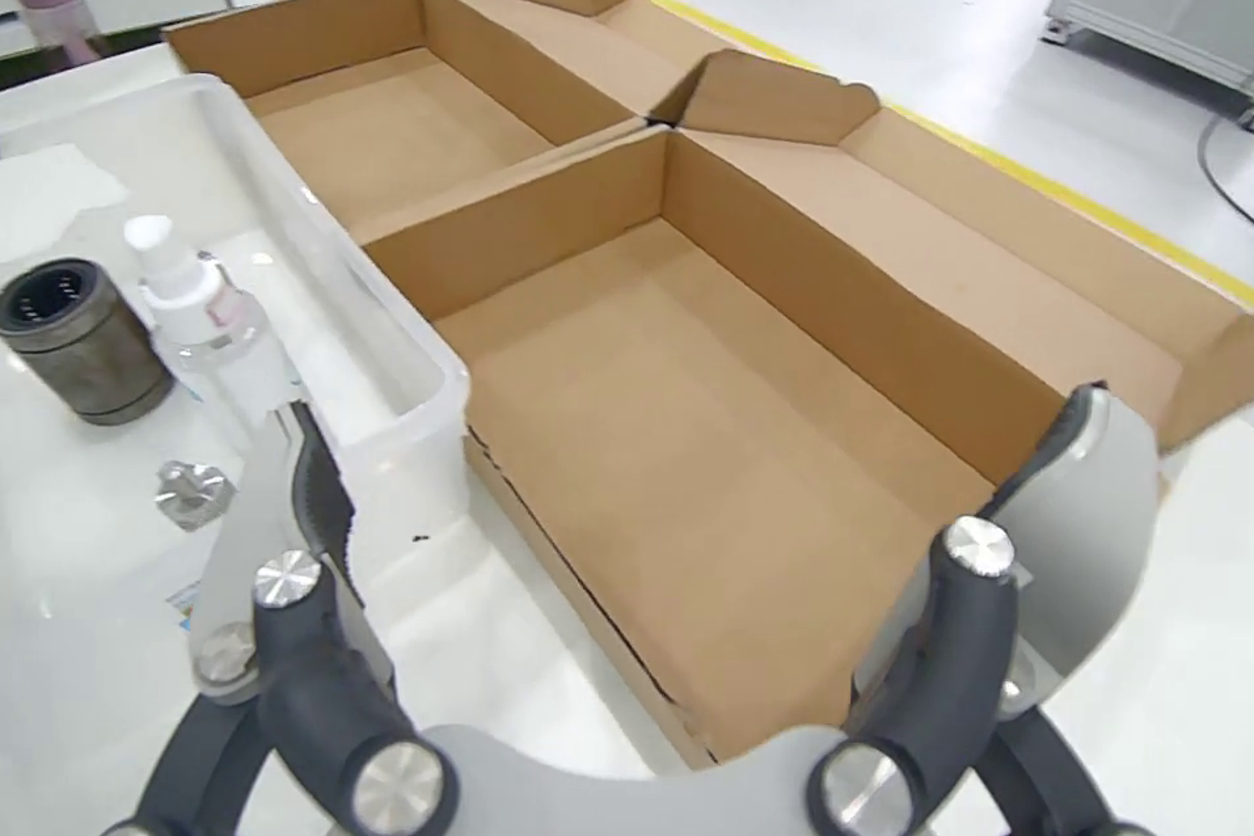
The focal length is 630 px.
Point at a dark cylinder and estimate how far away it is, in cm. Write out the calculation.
Pixel: (80, 337)
Opposite edges: (23, 273), (150, 409)
Size in the image = sqrt((150 - 23)**2 + (409 - 273)**2) = 186 px
True size ~ 8.5 cm
Depth = focal length * true size / size in the image = 630 * 8.5 / 186 = 28.8 cm
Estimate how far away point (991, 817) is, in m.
0.231
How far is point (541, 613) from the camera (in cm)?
27.0
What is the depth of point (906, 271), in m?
0.339
